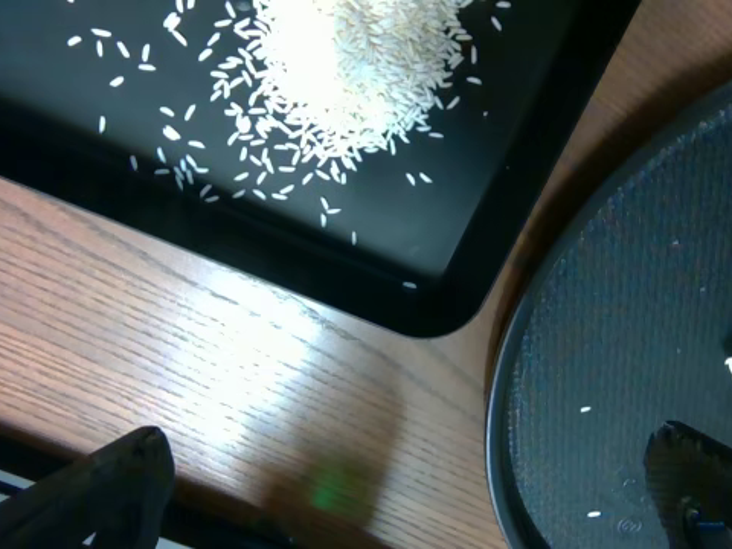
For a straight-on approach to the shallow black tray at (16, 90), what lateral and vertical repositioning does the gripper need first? Correction is 6 inches left and 2 inches up.
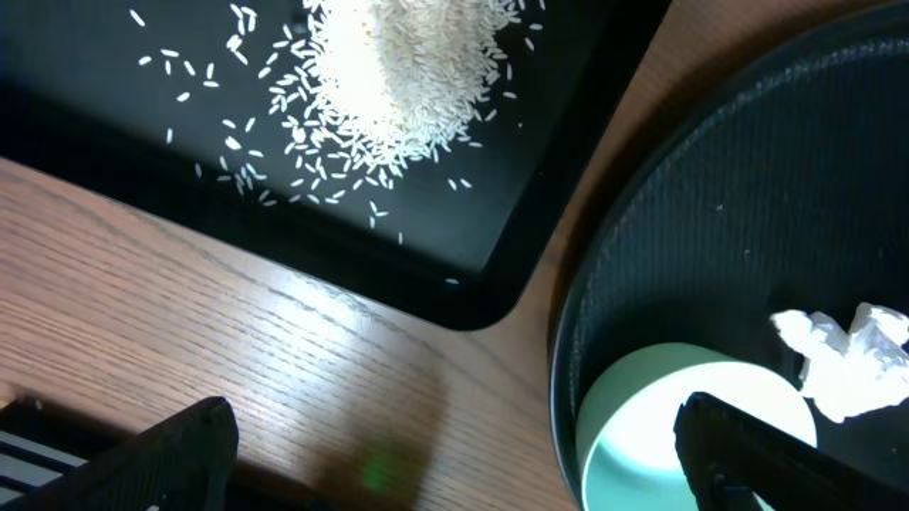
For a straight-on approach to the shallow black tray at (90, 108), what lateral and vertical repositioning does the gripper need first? Correction is 6 inches left and 2 inches up.
